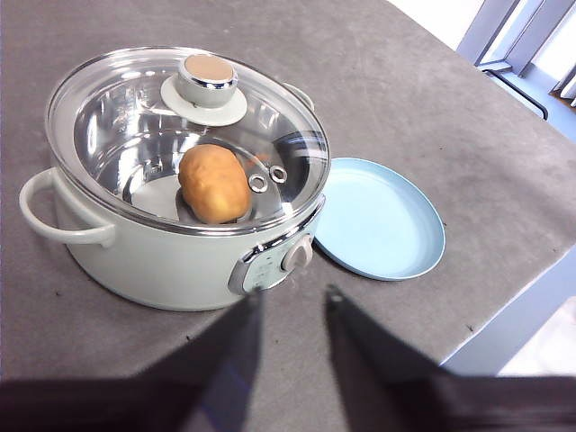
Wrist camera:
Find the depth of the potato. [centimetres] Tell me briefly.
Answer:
36.9 cm or so.
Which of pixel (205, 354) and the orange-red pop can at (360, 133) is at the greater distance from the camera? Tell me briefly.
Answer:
No orange-red pop can in view, so I can't say.
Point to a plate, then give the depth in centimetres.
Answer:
(382, 220), 54.4 cm
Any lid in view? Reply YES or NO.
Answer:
YES.
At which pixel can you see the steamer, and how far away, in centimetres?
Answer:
(171, 260), 30.8 cm
